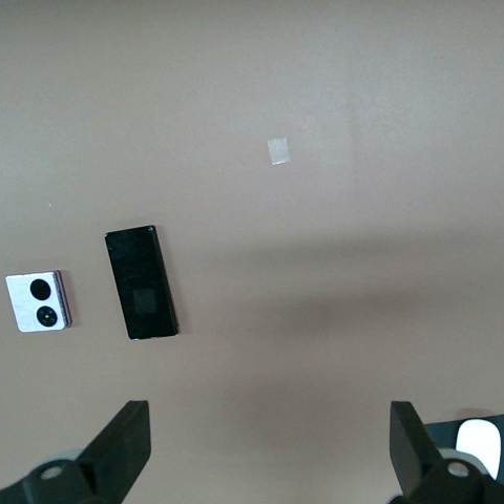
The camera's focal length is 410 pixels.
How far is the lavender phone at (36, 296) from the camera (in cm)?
59.4
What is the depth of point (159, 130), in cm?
52.2
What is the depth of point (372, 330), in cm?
54.8
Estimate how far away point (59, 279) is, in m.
0.577
